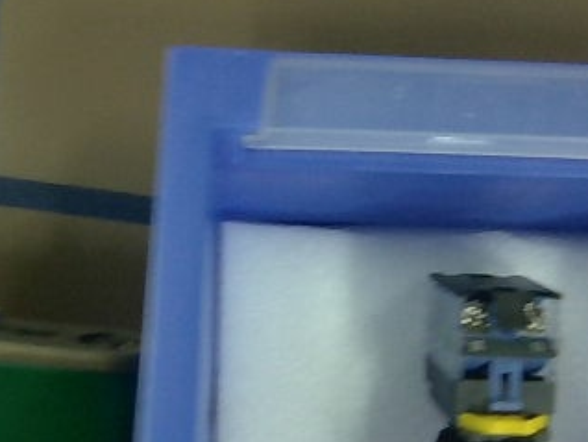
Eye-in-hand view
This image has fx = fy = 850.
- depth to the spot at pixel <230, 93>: 244 mm
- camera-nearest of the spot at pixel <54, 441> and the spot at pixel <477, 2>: the spot at pixel <54, 441>
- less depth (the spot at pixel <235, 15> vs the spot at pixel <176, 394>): the spot at pixel <176, 394>
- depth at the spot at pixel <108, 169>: 307 mm
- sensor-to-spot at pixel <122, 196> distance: 309 mm
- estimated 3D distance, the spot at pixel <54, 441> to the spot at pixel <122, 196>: 96 mm
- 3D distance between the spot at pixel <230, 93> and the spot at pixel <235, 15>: 71 mm
